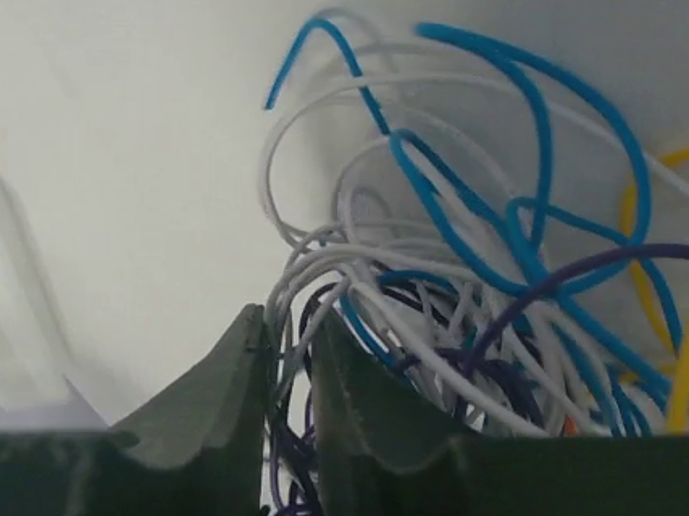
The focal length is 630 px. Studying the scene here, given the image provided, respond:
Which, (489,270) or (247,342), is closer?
(247,342)

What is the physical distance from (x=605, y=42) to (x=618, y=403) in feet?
0.25

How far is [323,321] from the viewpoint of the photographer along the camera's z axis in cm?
12.8

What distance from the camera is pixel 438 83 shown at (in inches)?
5.63

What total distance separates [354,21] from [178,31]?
70mm

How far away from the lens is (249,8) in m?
0.17

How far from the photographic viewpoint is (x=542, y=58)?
0.411ft

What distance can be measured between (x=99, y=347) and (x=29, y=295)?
0.08 metres

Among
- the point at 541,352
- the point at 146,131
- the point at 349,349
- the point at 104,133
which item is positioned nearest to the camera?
the point at 349,349

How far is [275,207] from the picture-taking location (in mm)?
214

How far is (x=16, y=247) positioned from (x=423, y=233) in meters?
0.33

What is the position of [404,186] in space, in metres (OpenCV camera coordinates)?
(0.015, -0.019, 0.168)

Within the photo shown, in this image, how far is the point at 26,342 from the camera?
49.0cm

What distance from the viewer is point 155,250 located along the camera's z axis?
0.991ft

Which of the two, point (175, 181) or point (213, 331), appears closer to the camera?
point (175, 181)

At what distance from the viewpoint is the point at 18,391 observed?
57.9cm

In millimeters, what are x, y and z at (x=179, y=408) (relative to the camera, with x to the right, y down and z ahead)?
(-22, 20, 84)

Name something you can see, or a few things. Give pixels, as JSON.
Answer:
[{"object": "cables", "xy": [502, 312]}]
